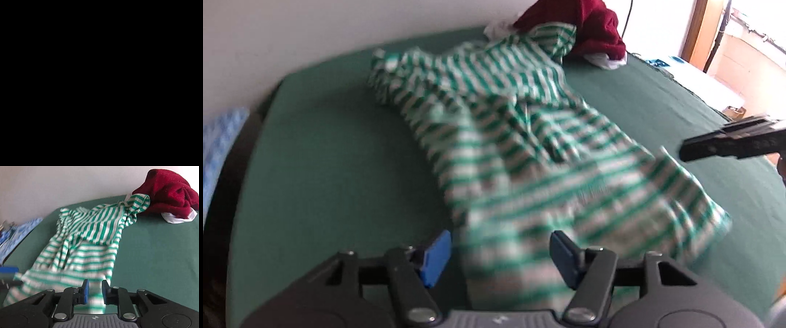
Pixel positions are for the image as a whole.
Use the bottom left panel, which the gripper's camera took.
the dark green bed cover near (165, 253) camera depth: 21.7 cm.
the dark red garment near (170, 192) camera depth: 26.2 cm.
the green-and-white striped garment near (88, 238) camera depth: 28.2 cm.
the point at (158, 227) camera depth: 28.6 cm.
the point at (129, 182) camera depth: 49.0 cm.
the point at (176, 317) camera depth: 4.7 cm.
